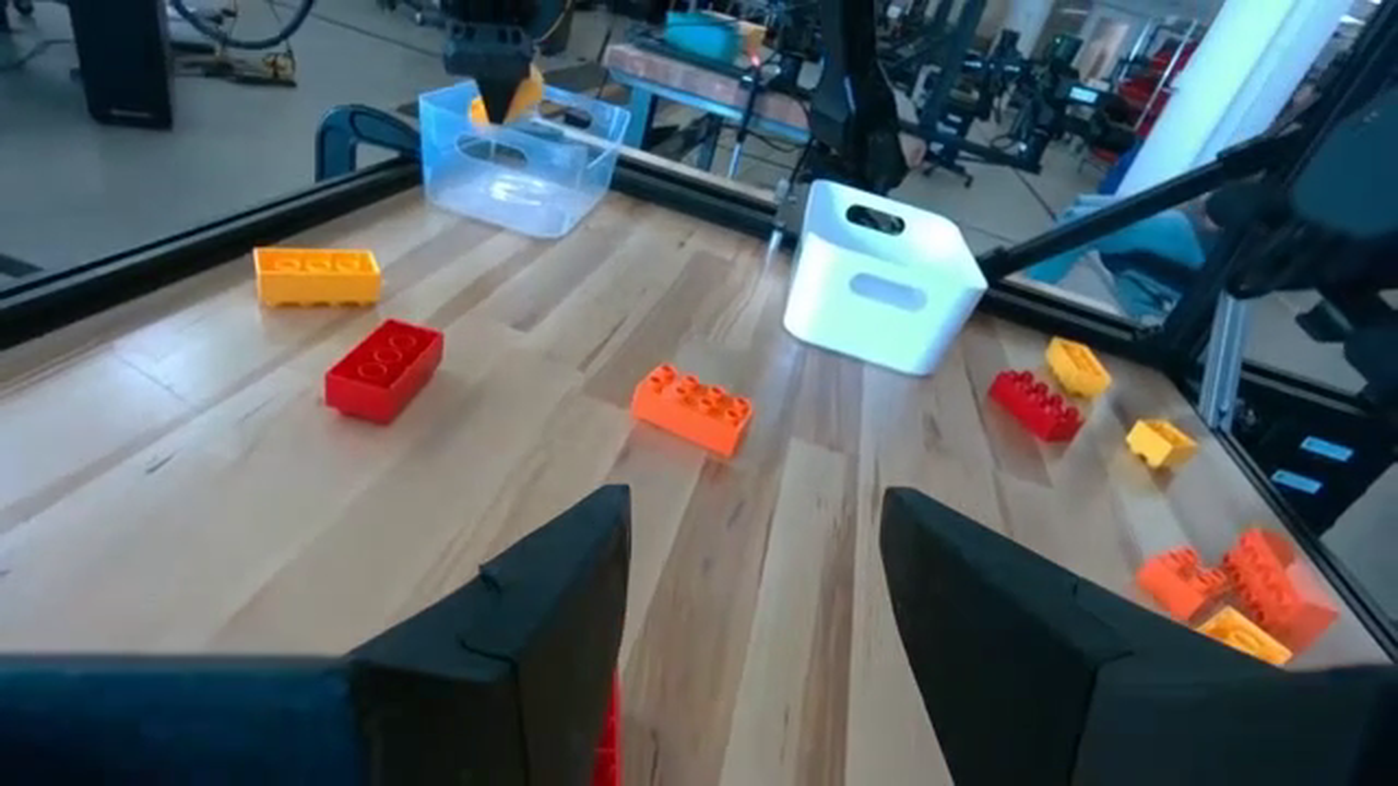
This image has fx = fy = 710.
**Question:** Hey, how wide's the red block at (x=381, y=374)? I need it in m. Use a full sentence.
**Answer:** A grasp on the red block at (x=381, y=374) requires a jaw opening of about 0.040 metres.

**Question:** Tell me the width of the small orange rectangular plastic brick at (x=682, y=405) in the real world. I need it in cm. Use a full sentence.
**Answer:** The small orange rectangular plastic brick at (x=682, y=405) is roughly 3.2 centimetres across.

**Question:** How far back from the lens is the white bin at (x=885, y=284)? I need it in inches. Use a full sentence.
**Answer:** From the viewpoint of this photo, the white bin at (x=885, y=284) is 20.2 inches away.

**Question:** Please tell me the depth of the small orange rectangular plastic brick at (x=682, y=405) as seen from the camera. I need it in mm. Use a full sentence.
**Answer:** From the viewpoint of this photo, the small orange rectangular plastic brick at (x=682, y=405) is 397 millimetres away.

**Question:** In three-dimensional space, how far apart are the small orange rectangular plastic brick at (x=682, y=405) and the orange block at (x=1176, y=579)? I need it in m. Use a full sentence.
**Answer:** The direct distance between the small orange rectangular plastic brick at (x=682, y=405) and the orange block at (x=1176, y=579) works out to 0.287 metres.

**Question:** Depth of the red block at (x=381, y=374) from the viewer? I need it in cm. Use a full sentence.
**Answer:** From the viewpoint of this photo, the red block at (x=381, y=374) is 34.5 centimetres away.

